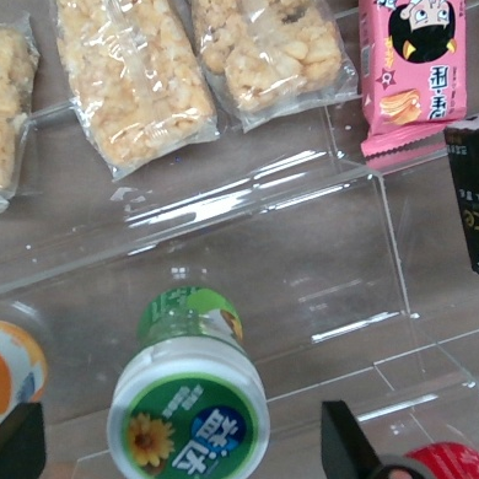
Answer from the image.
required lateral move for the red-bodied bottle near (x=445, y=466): Right
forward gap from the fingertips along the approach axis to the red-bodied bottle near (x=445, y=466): 0.015 meters
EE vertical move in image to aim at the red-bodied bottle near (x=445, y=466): Down
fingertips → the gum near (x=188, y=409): 0.001 meters
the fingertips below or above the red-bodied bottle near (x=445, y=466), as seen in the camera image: Above
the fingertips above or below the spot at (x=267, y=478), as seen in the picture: Above
